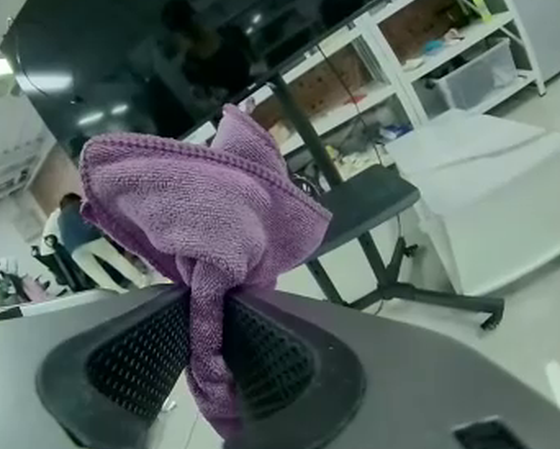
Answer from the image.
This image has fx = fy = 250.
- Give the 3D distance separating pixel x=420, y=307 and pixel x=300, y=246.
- Straight-line distance, pixel x=420, y=307 to pixel x=300, y=246: 43.3 inches.
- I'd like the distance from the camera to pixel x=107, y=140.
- The estimated depth of pixel x=107, y=140 from the camera is 3.0 inches.
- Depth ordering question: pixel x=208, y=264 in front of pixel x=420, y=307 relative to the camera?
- yes
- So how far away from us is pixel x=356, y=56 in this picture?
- Looking through the camera, pixel x=356, y=56 is about 72.1 inches away.
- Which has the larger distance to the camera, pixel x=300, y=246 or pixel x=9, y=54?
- When pixel x=300, y=246 and pixel x=9, y=54 are compared by camera distance, the farther is pixel x=9, y=54.
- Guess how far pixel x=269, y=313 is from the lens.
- The z-distance from the camera to pixel x=269, y=313 is 3.4 inches.
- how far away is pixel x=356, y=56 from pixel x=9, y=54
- Taking depth into account, pixel x=9, y=54 and pixel x=356, y=56 are 91.5 inches apart.
